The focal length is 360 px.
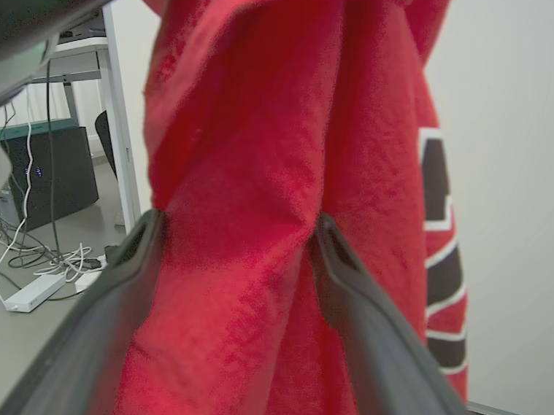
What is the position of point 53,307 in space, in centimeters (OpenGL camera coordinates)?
(-71.5, -32.2, -107.2)

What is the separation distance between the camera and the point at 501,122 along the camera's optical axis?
513 millimetres

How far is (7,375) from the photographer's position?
80.5 centimetres

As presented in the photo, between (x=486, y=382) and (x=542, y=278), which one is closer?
(x=542, y=278)

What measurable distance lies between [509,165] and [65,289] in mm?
1284

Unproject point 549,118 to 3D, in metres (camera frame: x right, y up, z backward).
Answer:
(0.355, 0.116, -0.490)

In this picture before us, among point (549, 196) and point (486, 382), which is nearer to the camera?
point (549, 196)

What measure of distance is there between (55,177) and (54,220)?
23.7 cm

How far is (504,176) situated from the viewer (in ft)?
1.75

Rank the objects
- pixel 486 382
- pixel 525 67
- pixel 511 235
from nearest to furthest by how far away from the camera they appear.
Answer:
pixel 525 67 → pixel 511 235 → pixel 486 382

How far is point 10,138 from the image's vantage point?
154.0 centimetres

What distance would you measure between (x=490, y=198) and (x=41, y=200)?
6.426ft

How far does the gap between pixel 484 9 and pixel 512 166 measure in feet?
0.70

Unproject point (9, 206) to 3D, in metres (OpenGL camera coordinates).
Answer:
(-1.329, 0.003, -1.632)

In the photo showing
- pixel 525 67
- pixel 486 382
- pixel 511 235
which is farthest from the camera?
pixel 486 382

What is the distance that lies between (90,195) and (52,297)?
110.2 centimetres

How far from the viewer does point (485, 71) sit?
19.72 inches

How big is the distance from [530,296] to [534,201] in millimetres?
151

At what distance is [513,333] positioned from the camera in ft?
1.96

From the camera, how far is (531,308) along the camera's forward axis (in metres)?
0.57

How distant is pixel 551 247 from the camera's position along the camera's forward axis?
538 mm

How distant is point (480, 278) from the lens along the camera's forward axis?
23.21 inches
